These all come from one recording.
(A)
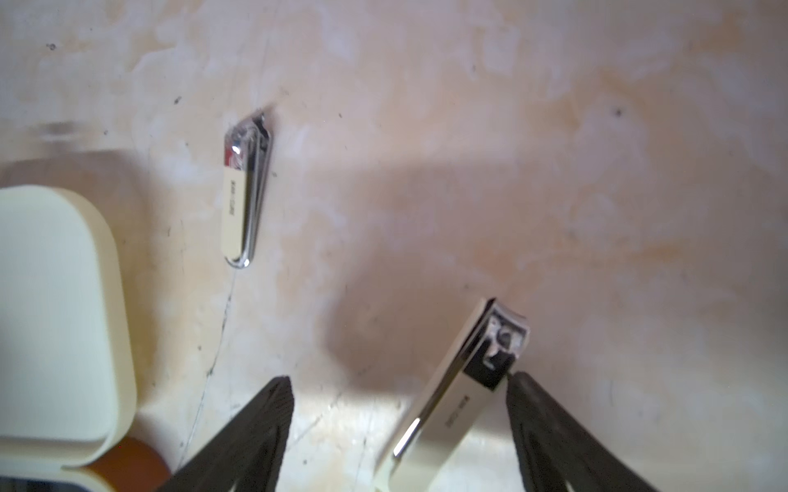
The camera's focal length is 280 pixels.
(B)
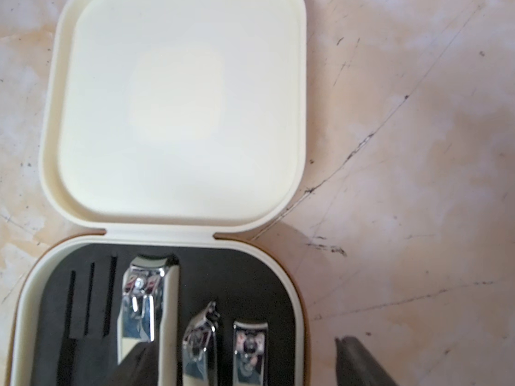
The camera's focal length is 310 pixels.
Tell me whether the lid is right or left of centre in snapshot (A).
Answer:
Left
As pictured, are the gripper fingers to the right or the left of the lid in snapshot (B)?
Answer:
Right
